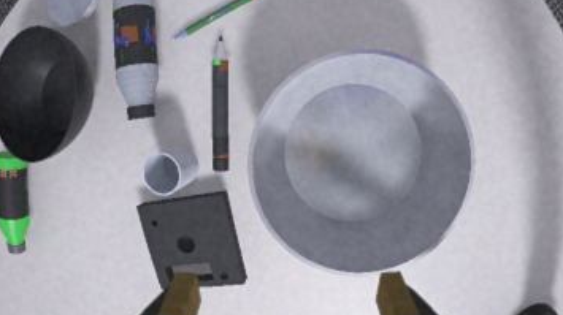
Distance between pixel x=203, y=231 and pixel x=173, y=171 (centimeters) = 7.3 cm
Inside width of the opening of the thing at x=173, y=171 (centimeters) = 3.8 cm
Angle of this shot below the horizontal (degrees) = 80 deg
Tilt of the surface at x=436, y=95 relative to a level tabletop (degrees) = 83 deg
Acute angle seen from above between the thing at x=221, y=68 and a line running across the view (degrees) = 90 deg
